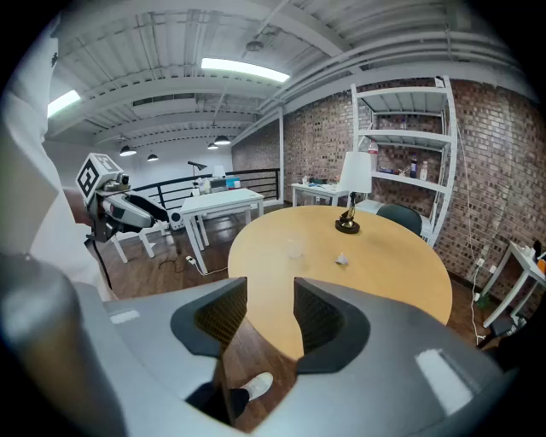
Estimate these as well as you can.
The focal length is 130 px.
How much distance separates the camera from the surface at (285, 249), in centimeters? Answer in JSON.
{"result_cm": 50.3}
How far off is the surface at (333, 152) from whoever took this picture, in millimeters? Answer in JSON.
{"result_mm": 2055}
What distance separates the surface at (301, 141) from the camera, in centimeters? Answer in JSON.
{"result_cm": 261.3}
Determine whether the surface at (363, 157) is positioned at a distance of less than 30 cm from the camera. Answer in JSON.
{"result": false}
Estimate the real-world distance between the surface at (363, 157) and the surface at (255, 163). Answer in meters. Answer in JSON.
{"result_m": 4.726}
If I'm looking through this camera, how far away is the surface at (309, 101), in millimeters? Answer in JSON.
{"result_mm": 2109}
